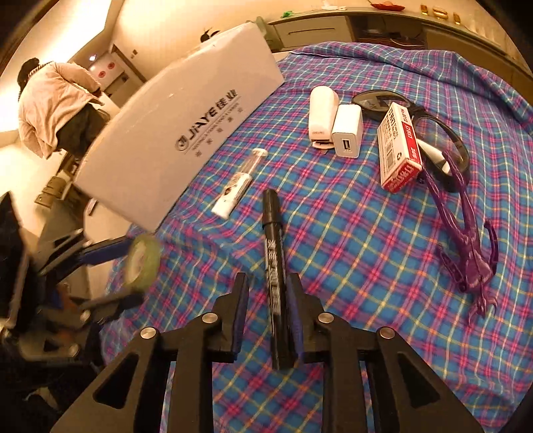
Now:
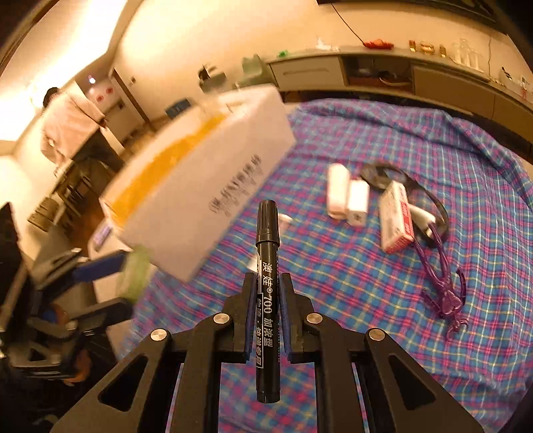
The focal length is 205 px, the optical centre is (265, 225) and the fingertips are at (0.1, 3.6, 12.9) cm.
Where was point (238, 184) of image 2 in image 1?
[210, 120]
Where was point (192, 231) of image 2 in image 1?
[157, 175]
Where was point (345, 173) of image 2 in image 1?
[331, 94]
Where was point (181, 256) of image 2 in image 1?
[148, 206]
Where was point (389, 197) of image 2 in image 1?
[388, 120]
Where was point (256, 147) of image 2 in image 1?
[231, 80]
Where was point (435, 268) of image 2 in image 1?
[456, 219]
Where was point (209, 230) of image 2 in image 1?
[178, 174]
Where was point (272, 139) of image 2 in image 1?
[251, 73]
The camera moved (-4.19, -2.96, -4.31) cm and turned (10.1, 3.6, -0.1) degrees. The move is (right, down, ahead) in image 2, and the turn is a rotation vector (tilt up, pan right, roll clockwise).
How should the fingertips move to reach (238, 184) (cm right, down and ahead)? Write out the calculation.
Match in image 1: (210, 120)
Lens distortion: too large to triangulate
Depth by eye: about 27.3 cm
Right of the camera: about -3.7 cm
Down from the camera: about -5.6 cm
From the fingertips = (right, down, depth) - fingertips = (-3.7, -5.6, 27.3) - (0.1, 3.6, 12.9) = (-3.8, -9.2, 14.4) cm
If I closed now, would that point be between the fingertips? no
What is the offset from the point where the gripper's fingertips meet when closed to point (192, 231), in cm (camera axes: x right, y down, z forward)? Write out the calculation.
Match in image 1: (157, 175)
Lens distortion: too large to triangulate
Depth by eye: about 23.7 cm
Right of the camera: about -8.9 cm
Down from the camera: about 0.7 cm
From the fingertips = (right, down, depth) - fingertips = (-8.9, 0.7, 23.7) - (0.1, 3.6, 12.9) = (-9.0, -2.9, 10.8) cm
If I closed now, would that point be between the fingertips? no
